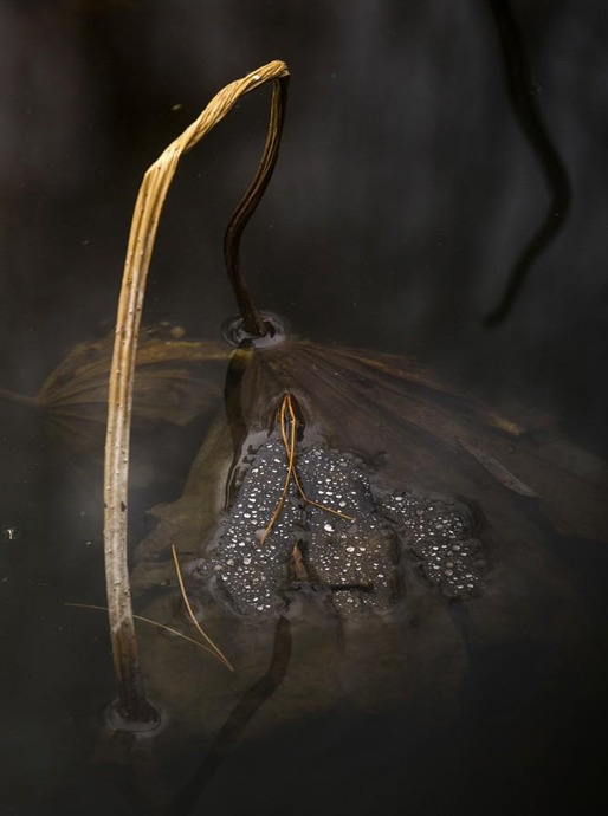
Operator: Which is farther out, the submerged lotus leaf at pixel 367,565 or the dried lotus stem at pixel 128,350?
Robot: the submerged lotus leaf
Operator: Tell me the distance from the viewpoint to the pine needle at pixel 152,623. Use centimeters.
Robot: 78.3 centimeters
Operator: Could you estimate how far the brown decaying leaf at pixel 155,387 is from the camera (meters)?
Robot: 0.890 meters
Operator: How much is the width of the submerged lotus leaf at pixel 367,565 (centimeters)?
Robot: 26.0 centimeters
